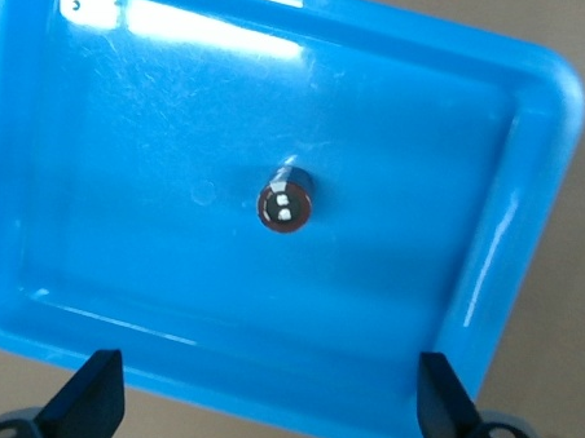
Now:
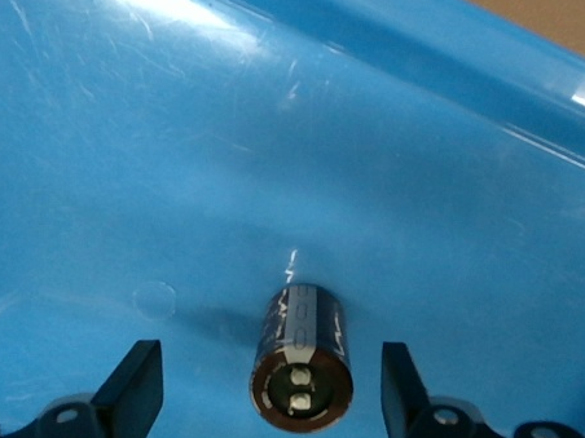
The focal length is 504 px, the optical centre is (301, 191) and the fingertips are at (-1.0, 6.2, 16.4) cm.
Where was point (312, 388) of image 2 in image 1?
[290, 206]
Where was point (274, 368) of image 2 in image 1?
[267, 196]
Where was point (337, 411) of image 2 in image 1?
[304, 216]
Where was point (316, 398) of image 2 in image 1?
[293, 212]
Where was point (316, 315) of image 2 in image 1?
[290, 172]
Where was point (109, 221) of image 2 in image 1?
[171, 149]
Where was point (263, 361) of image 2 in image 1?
[261, 194]
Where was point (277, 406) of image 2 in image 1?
[273, 219]
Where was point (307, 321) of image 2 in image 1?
[285, 174]
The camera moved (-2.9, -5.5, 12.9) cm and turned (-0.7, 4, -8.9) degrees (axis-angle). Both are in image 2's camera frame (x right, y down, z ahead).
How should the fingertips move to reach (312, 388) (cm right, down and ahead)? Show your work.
Match in image 1: (290, 206)
Lens distortion: small
With the camera's turn undone = (290, 206) rotated by (0.7, -4, 8.9) degrees = (253, 195)
Disparity in y = 195 − 388 = -193 px
Pixels from centre = 195 − 191 = 4 px
Depth = (focal length × move down − pixels from centre × move ahead) / disparity = (504 × (-5.5) − 4 × 12.9) / (-193) = (-2772 − 51.6) / (-193) = -2823.6 / (-193) = 14.6 cm
Right of the camera = (x − centre x) × depth / focal length = (312 − 301) × 14.6 / 504 = 0.3 cm
Down from the camera = (y − centre y) × depth / focal length = (388 − 191) × 14.6 / 504 = 5.7 cm
From the fingertips = (right, down, depth) − fingertips = (0.3, 5.7, 14.6) − (-1.0, 6.2, 16.4) = (1.3, -0.5, -1.8) cm
Would closing now pinch that exact spot? yes
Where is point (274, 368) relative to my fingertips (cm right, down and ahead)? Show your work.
Match in image 1: (267, 196)
Lens distortion: small
With the camera's turn undone = (267, 196) rotated by (0.7, -4, 8.9) degrees = (232, 182)
Disparity in y = 182 − 368 = -186 px
Pixels from centre = 182 − 191 = -9 px
Depth = (focal length × move down − pixels from centre × move ahead) / disparity = (504 × (-5.5) − (-9) × 12.9) / (-186) = (-2772 − (-116.1)) / (-186) = -2655.9 / (-186) = 14.3 cm
Right of the camera = (x − centre x) × depth / focal length = (274 − 301) × 14.3 / 504 = -0.8 cm
Down from the camera = (y − centre y) × depth / focal length = (368 − 191) × 14.3 / 504 = 5.0 cm
From the fingertips = (right, down, depth) − fingertips = (-0.8, 5.0, 14.3) − (-1.0, 6.2, 16.4) = (0.2, -1.2, -2.1) cm
Would closing now pinch that exact spot? maybe
